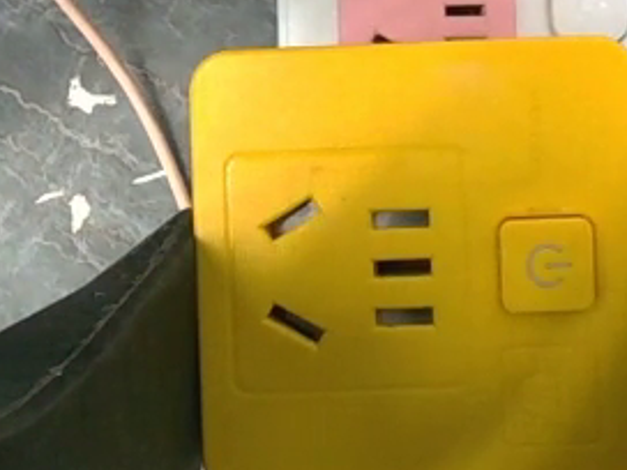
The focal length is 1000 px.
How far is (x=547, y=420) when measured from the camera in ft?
0.416

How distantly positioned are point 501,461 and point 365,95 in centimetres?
4.9

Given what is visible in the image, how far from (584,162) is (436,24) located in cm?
7.8

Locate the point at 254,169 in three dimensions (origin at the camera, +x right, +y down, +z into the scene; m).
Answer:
(-0.007, -0.009, 0.128)

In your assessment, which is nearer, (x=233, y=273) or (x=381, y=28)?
(x=233, y=273)

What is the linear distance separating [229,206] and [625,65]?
54 mm

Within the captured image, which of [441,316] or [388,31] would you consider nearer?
[441,316]

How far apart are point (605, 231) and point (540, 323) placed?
1.4cm

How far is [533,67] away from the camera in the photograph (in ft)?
0.406

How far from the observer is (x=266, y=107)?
5.00 inches

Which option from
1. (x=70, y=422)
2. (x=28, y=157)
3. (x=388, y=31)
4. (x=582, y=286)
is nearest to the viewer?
(x=70, y=422)

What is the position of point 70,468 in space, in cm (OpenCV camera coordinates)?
(-2.0, 2.0, 9.1)

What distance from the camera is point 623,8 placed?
198mm

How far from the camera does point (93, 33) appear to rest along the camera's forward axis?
221 millimetres

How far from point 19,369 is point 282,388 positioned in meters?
0.043

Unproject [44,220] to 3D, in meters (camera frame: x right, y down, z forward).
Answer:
(-0.058, -0.004, 0.227)

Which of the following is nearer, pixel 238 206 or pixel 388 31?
pixel 238 206

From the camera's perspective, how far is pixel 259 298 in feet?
0.423

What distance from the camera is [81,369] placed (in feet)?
0.307

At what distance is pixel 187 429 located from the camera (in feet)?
0.428

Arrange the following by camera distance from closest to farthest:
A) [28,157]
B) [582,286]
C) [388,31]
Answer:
[582,286] < [388,31] < [28,157]

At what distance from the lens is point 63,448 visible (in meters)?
0.089
